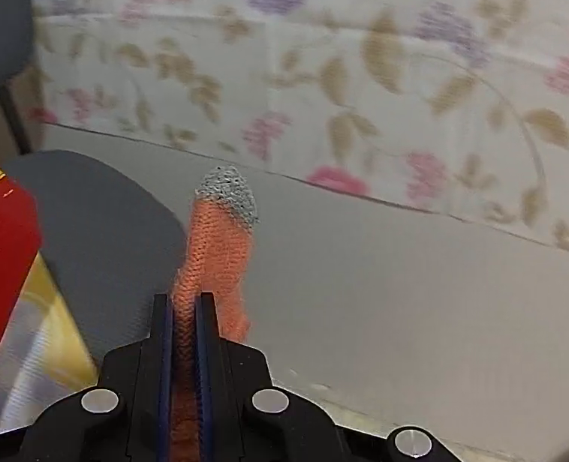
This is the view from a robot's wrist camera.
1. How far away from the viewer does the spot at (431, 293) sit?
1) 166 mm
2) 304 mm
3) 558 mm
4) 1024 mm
3
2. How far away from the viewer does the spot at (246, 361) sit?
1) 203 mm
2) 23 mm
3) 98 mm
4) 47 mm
3
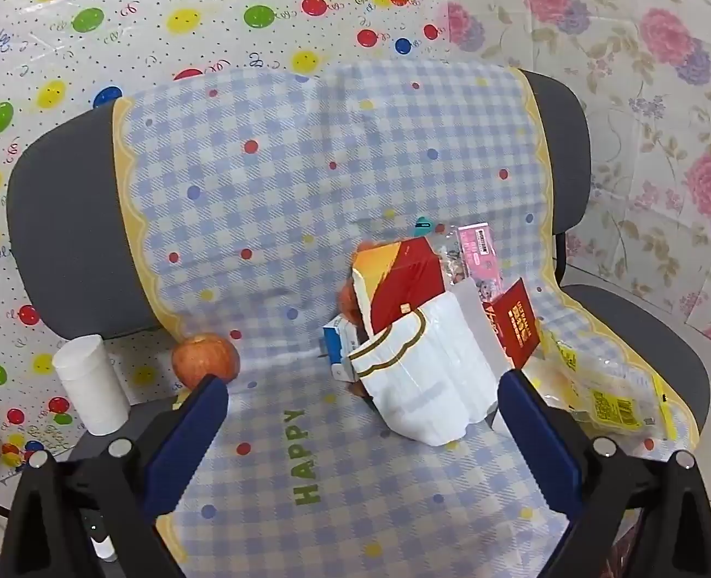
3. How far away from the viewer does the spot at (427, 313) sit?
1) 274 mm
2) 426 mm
1
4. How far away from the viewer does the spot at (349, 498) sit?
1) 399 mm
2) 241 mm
2
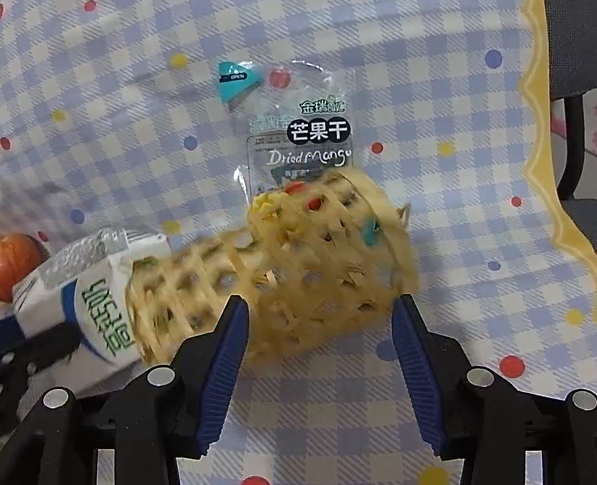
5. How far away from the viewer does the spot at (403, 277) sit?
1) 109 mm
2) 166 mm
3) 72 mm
2
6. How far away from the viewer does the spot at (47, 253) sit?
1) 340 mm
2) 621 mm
1
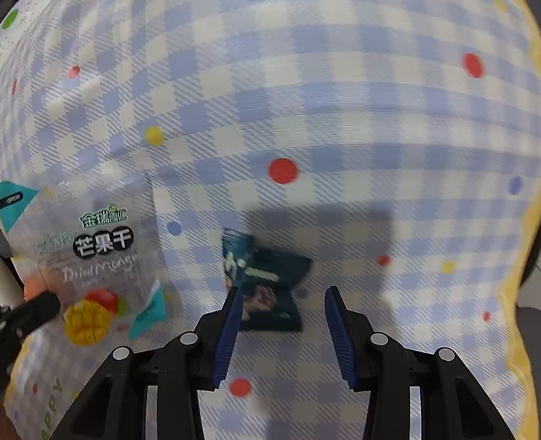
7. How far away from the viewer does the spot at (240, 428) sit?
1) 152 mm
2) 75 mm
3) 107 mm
3
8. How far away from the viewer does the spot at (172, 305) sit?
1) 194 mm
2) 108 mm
1
